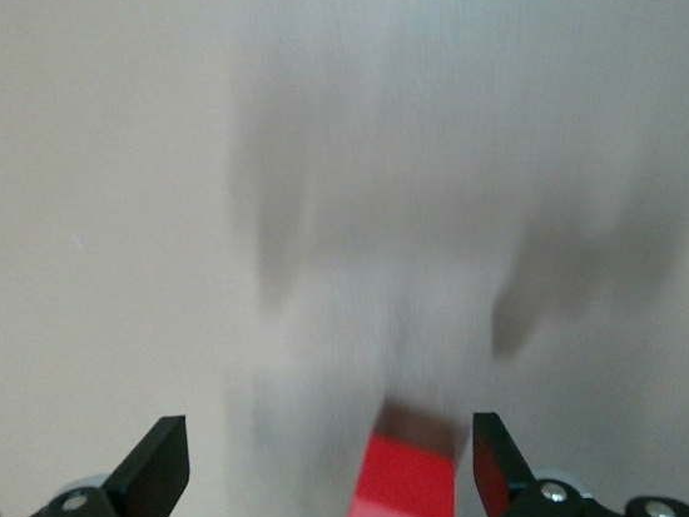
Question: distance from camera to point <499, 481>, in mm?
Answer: 119 millimeters.

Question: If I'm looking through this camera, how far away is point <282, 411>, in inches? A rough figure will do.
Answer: 8 inches.

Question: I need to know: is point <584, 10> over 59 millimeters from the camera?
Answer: Yes.

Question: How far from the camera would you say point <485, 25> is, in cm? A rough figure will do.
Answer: 15 centimeters.

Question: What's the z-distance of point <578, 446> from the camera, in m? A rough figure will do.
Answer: 0.18 meters.

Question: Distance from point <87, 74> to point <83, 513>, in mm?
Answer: 156 millimeters.

